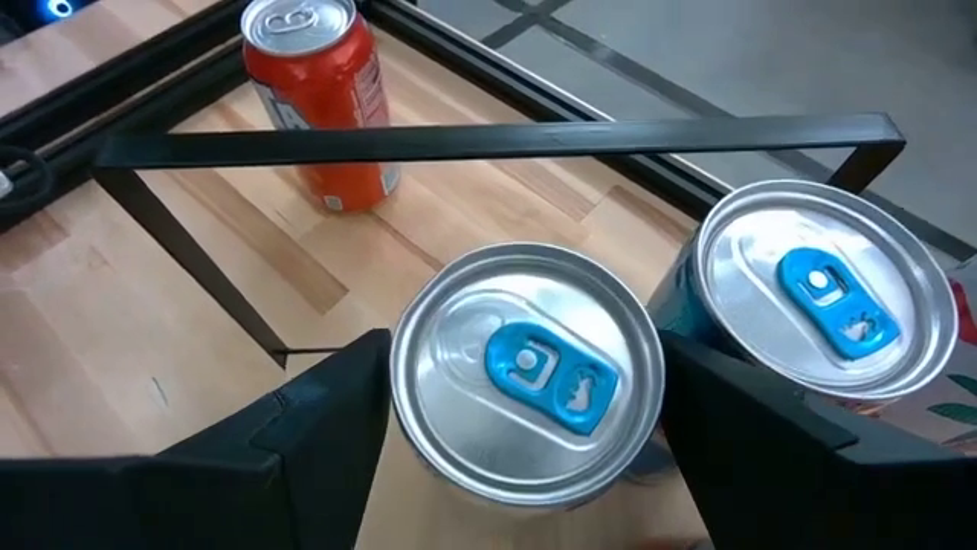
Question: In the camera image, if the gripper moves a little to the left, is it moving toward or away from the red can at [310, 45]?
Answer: toward

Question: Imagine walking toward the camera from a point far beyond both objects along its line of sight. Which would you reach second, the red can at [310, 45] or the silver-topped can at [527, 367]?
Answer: the silver-topped can

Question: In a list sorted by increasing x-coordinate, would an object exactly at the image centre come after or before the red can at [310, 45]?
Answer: after

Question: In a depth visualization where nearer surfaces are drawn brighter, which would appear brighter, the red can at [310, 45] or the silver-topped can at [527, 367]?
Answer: the silver-topped can

